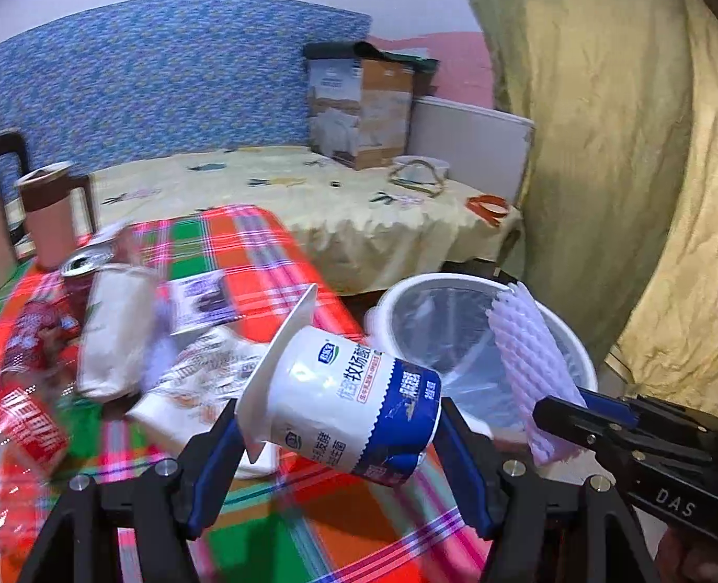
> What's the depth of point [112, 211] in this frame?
668 mm.
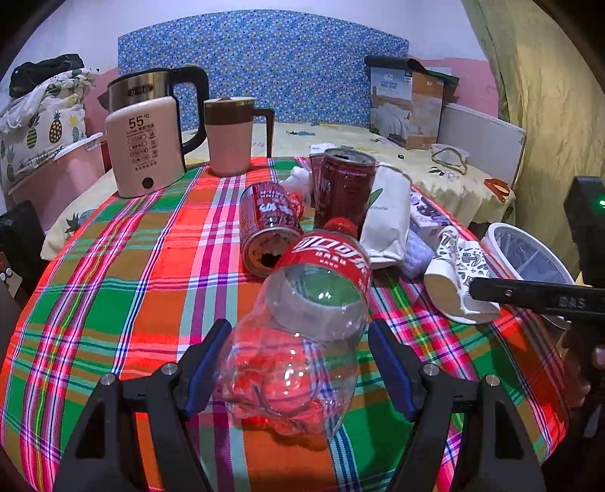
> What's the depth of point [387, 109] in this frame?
1152 mm.
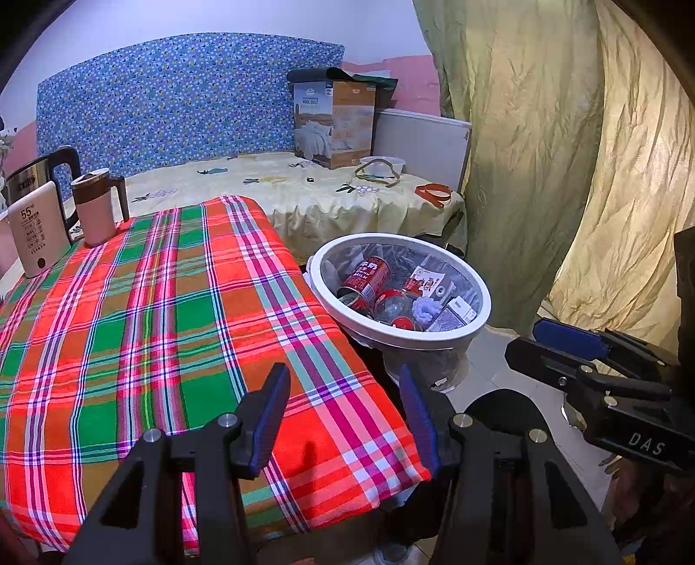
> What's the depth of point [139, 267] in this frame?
297 mm.
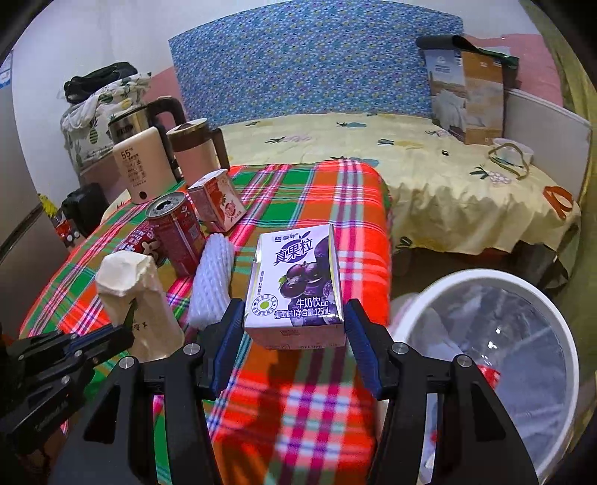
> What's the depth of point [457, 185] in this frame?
476 mm.
